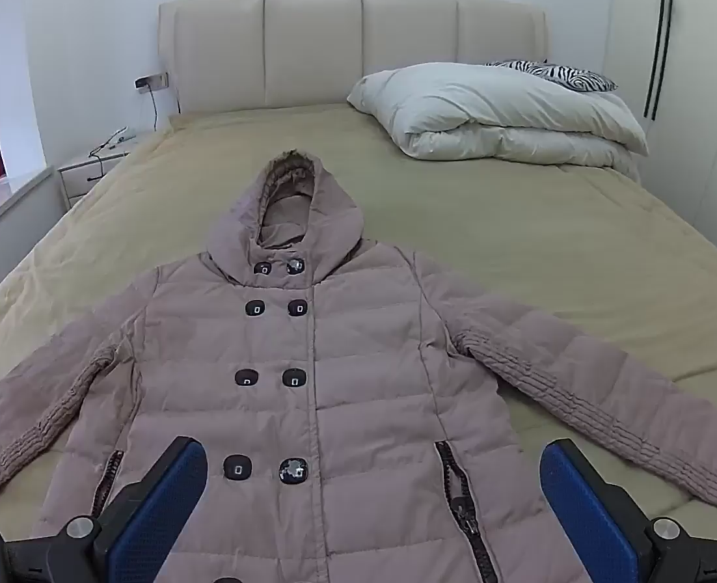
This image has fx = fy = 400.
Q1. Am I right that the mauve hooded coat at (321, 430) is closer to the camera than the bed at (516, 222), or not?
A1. Yes.

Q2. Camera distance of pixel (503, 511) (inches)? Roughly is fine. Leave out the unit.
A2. 9

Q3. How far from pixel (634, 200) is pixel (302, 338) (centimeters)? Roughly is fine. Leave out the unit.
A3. 71

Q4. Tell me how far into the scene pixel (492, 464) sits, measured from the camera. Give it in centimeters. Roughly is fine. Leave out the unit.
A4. 25

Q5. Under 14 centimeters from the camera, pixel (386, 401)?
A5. No.

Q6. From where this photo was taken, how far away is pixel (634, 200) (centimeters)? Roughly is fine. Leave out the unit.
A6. 67

